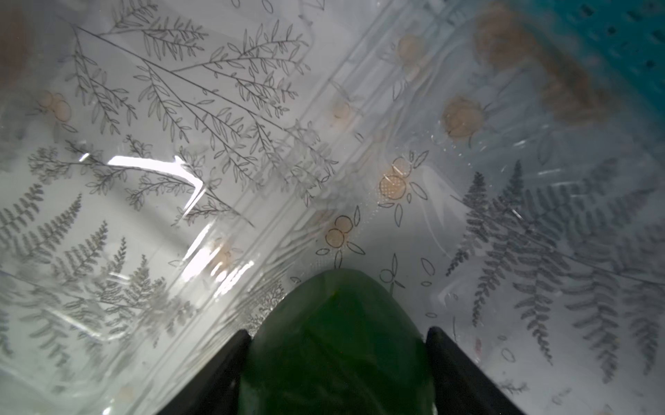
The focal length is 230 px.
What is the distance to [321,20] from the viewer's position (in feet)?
0.363

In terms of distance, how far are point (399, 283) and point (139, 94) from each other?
0.158 m

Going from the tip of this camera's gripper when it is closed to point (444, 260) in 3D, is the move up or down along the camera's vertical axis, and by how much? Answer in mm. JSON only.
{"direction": "up", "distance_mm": 27}

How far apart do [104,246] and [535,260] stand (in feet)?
0.725

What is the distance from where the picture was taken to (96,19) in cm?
11.5

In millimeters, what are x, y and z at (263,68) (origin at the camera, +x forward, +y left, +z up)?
(113, 35, 64)

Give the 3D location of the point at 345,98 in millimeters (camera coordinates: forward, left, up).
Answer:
(113, -5, 50)

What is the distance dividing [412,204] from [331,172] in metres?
0.043

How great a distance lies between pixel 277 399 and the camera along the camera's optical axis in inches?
2.60

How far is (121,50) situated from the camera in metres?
0.116

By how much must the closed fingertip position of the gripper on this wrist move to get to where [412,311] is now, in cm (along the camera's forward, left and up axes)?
(2.3, -3.9, 0.2)

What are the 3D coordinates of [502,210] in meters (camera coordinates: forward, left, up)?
(0.113, -0.081, 0.000)

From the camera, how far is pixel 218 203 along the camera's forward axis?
4.68 inches

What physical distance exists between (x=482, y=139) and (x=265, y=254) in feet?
0.389

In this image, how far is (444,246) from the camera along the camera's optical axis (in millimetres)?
115

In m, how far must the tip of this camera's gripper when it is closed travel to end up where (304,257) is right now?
0.040

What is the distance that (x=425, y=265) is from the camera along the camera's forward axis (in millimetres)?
116

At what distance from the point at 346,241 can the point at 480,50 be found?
4.14 inches

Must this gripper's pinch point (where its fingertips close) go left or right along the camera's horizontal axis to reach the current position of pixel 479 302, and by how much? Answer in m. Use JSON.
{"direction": "right", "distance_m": 0.071}

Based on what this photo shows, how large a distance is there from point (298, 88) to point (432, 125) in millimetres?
67

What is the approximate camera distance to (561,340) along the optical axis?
0.116 meters

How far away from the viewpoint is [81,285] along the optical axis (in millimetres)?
125
